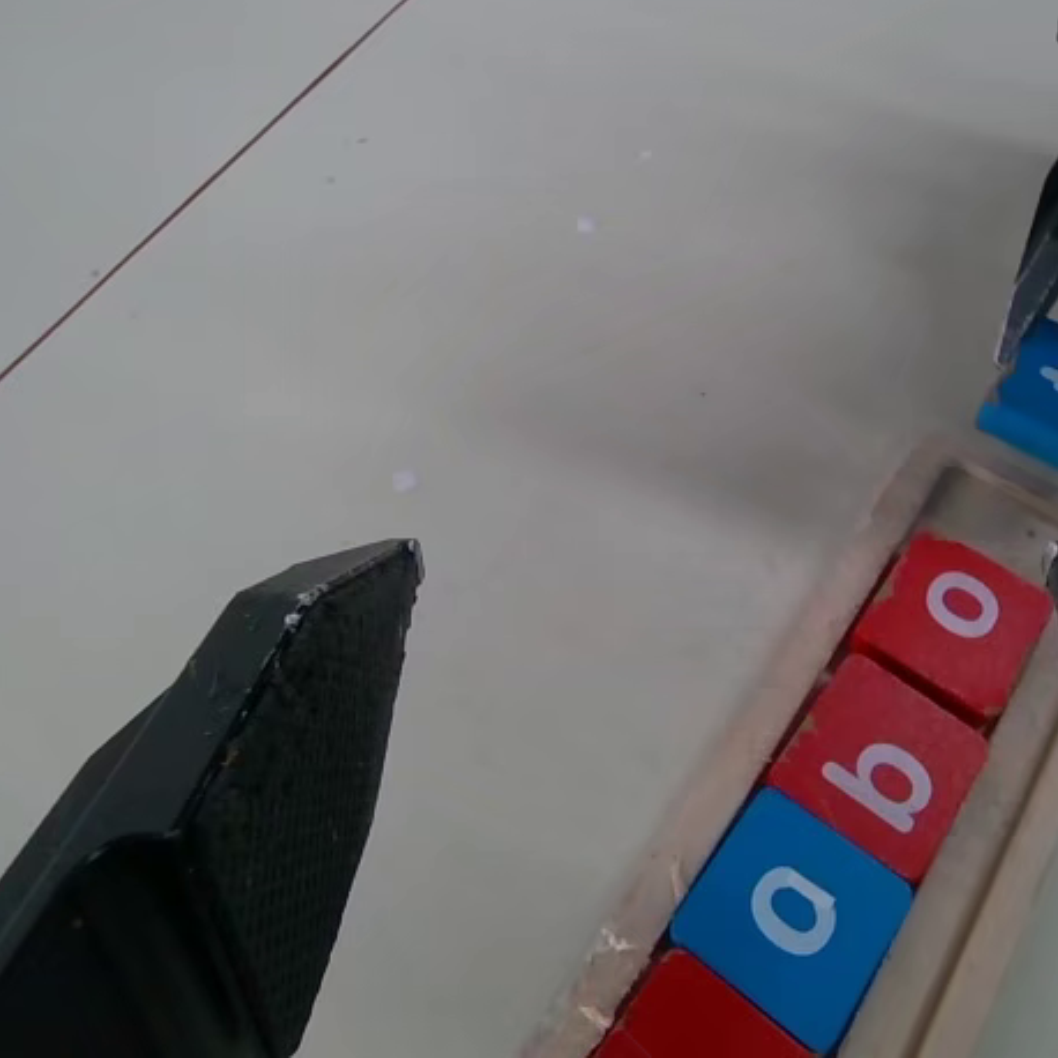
Operator: How wide do my fingers need to spread to hold the red block seen at (957,620)? Tell me briefly.
Robot: Roughly 31 millimeters.
Operator: Width across the blue block seen at (793,913), please. Tell me briefly.
Robot: Maybe 31 millimeters.
Operator: Next: the red block seen at (957,620) or the blue block seen at (793,913), which is closer to the camera? Answer in a sentence.
Robot: That's the blue block.
Operator: The red block seen at (957,620) is how far from the blue block seen at (793,913)? Tell me briefly.
Robot: Straight line: 65 millimeters.
